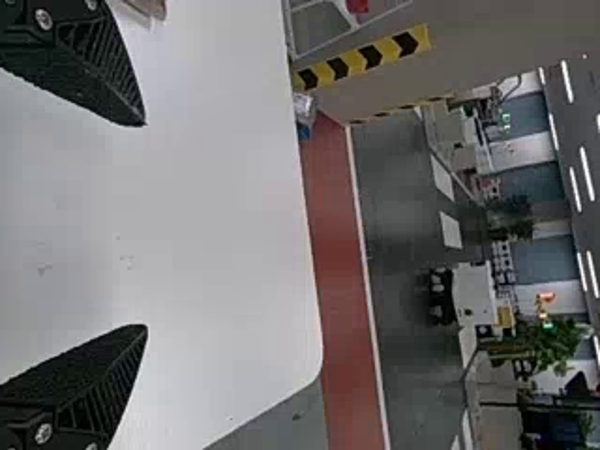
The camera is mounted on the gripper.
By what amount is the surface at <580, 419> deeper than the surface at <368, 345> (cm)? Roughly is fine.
734

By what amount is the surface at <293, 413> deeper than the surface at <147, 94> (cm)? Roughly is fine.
156

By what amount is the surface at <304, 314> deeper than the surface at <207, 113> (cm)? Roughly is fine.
9

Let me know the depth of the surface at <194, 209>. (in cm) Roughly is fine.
35

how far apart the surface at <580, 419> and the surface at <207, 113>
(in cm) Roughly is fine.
1323

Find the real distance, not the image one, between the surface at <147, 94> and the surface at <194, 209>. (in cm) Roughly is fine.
10

